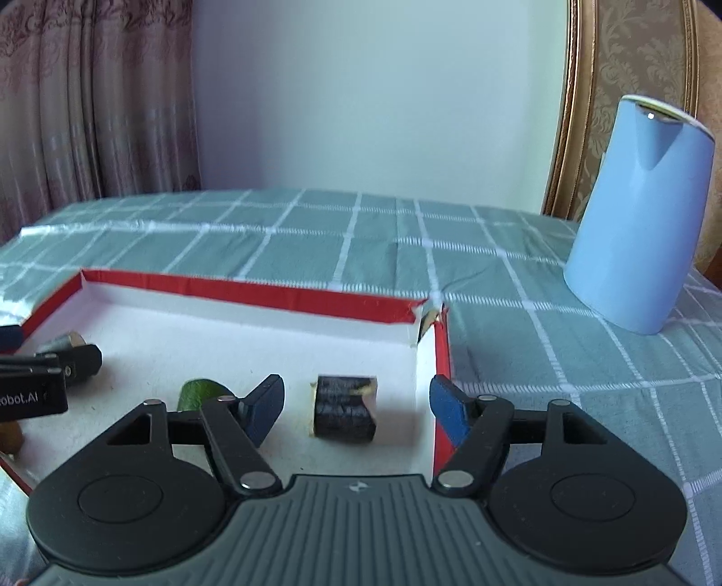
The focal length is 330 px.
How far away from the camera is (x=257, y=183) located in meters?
1.134

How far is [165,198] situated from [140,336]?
39.2 centimetres

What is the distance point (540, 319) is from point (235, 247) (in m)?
0.318

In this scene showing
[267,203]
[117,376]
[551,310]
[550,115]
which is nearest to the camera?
[117,376]

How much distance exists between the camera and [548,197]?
730 millimetres

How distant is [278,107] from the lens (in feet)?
3.138

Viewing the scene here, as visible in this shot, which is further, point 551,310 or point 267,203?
point 267,203

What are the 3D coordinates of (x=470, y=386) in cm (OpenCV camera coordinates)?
(7.5, 5.6, 20.7)

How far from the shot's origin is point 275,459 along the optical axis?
160 millimetres

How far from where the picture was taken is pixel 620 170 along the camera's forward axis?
0.240 m

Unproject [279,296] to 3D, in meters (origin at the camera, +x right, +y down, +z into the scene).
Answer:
(-0.054, -0.003, 0.232)

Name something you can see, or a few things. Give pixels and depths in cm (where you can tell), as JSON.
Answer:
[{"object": "brown fruit", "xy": [10, 436]}, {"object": "light blue kettle", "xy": [641, 217], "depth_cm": 22.8}]

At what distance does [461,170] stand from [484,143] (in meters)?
0.108

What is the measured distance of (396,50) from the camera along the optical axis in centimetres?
75.5

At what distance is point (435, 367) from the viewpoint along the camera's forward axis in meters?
0.187

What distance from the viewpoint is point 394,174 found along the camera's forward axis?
966mm

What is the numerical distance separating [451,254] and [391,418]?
0.753 feet

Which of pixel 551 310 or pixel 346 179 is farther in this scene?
pixel 346 179
